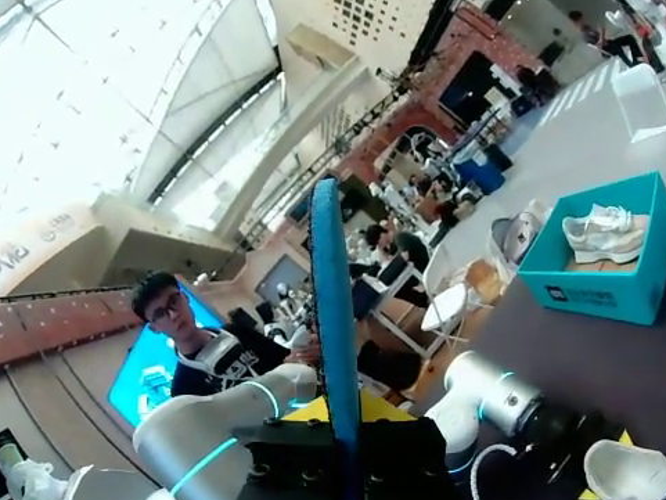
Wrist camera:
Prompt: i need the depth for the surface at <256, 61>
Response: 6.56 metres

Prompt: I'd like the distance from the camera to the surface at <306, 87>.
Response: 7.35 metres

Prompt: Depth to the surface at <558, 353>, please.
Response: 0.47 metres

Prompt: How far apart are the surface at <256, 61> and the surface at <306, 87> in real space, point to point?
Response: 1.64 metres

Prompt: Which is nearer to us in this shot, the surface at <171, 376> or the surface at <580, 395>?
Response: the surface at <580, 395>

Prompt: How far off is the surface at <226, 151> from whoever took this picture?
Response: 7.49 metres

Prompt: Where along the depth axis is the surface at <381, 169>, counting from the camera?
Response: 6.95 metres

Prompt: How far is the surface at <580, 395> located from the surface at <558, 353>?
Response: 0.14 metres

